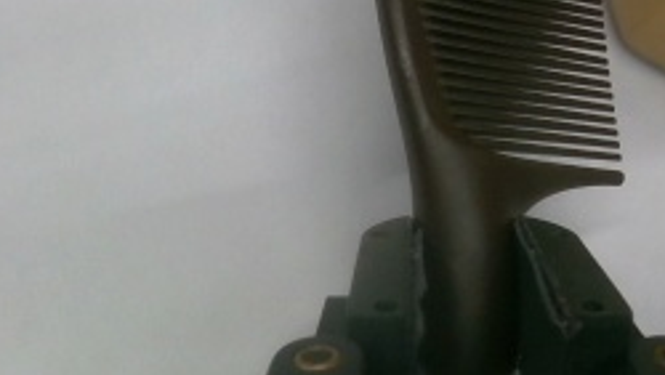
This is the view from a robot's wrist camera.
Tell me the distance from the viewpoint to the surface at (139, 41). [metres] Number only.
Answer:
0.152
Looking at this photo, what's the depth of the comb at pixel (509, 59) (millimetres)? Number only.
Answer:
94
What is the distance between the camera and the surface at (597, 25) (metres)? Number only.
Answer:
0.106
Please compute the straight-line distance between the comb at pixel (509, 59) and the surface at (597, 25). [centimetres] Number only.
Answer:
2.6
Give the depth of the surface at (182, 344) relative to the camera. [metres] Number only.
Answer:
0.129
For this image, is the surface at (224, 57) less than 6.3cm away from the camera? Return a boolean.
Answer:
False
